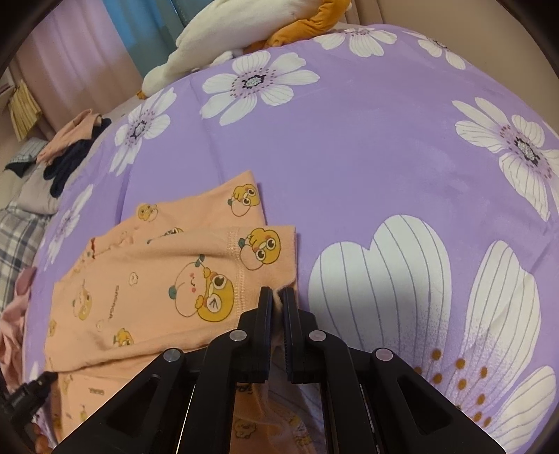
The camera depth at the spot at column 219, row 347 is 6.8 centimetres.
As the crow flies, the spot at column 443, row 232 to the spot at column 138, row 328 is 21.2 centimetres.
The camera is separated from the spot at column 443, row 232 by 10.8 centimetres.
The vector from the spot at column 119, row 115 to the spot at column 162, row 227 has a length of 92.3 centimetres.
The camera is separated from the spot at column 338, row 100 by 23.6 centimetres.
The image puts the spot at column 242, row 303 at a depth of 11.0 centimetres.
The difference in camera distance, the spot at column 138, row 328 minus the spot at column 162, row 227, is -5.6 centimetres.
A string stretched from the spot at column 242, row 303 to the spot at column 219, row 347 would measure 4.2 centimetres.
